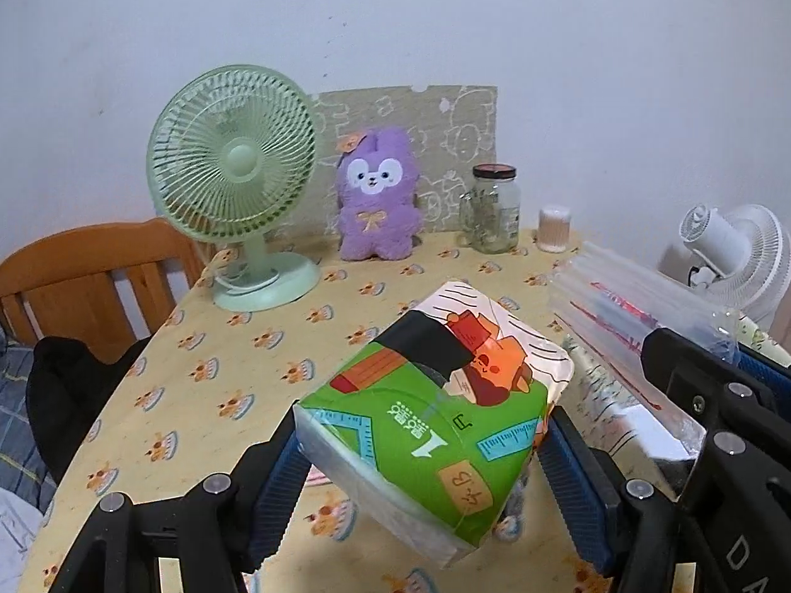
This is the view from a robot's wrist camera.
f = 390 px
Question: If someone pokes the left side of the green fan from the camera's perspective, does it slide farther or closer with respect to the purple plush rabbit?
Answer: closer

Question: Which of the purple plush rabbit or the green fan would a ball rolled straight from the camera at constant speed take longer to hit, if aimed at each in turn?
Answer: the purple plush rabbit

Question: With fake shallow focus locked on the nearest part of the scene, which of the purple plush rabbit or the green fan would look crisper?
Answer: the green fan

Question: One person says the purple plush rabbit is left of the green fan in the camera view; another says right. Which word did the correct person use: left or right?
Answer: right

